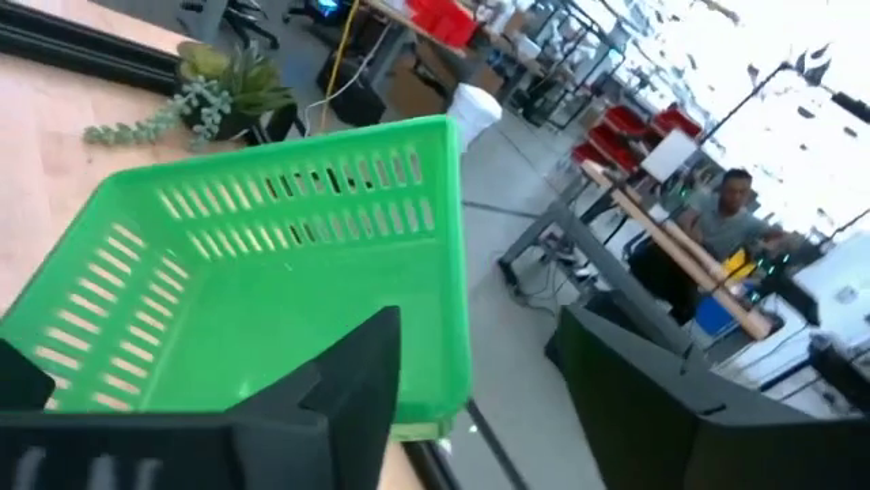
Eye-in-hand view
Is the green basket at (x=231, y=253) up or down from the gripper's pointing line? down
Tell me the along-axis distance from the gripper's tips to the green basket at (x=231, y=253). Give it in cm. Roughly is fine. 10 cm
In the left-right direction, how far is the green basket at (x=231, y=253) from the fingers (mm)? 110 mm to the left
